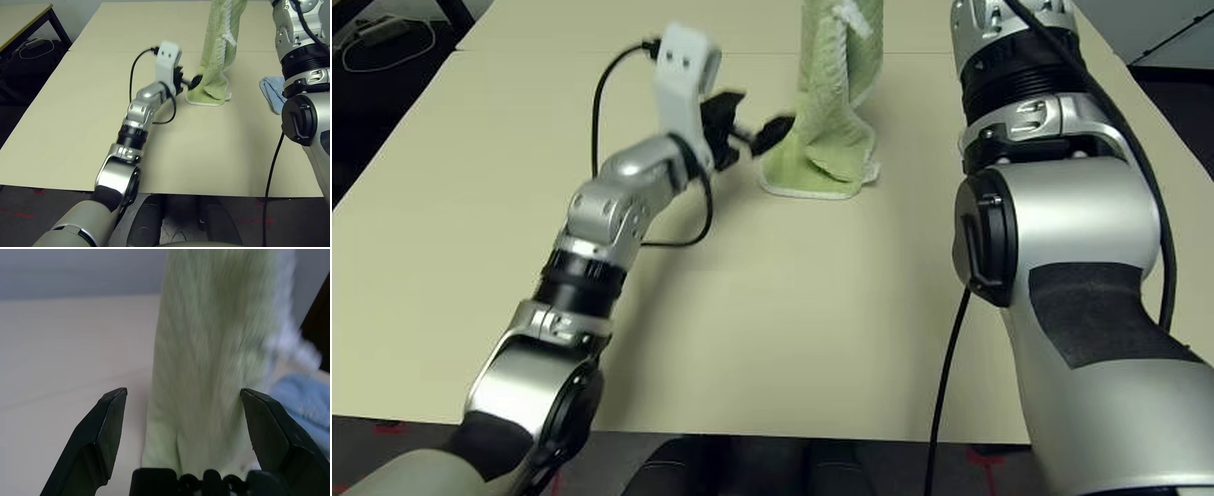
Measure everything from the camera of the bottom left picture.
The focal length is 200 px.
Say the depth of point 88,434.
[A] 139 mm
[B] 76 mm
[B]
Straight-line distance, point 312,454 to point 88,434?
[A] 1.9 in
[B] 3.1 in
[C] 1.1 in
[B]
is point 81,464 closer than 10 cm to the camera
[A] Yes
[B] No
[A]
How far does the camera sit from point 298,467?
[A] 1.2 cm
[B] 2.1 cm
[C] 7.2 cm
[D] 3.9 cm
[C]
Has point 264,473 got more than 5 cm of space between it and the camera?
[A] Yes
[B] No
[A]
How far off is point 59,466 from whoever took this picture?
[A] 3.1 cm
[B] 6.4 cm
[B]
